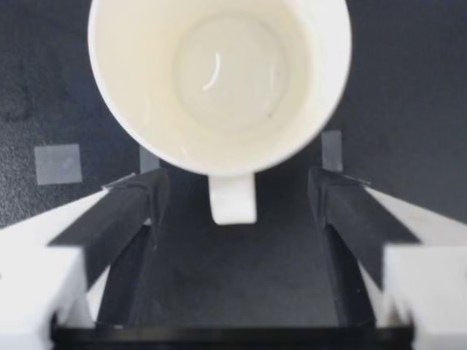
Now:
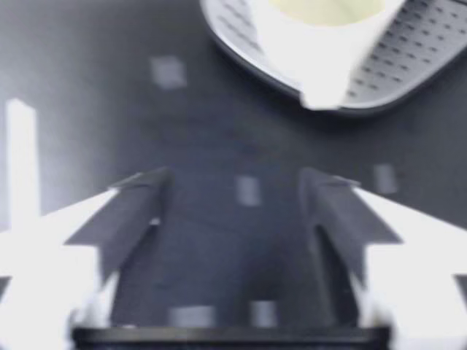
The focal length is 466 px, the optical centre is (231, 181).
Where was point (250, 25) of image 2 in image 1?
out of view
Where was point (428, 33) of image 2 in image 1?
out of view
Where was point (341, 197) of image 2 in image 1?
on the gripper
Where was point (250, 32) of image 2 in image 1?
out of view
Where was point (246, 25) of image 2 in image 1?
out of view
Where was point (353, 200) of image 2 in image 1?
on the gripper
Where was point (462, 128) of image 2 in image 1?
out of view
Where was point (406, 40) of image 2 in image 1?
out of view
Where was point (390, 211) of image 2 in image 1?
on the gripper
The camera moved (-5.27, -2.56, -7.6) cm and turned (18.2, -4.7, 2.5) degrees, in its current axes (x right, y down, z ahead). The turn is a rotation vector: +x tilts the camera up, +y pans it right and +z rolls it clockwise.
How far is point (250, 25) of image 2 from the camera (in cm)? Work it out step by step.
Same point in image 1: out of view, so can't triangulate
Estimated depth ≈ 30.4 cm
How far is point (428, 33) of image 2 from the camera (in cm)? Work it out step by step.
Same point in image 1: out of view, so can't triangulate
Estimated depth ≈ 29.2 cm
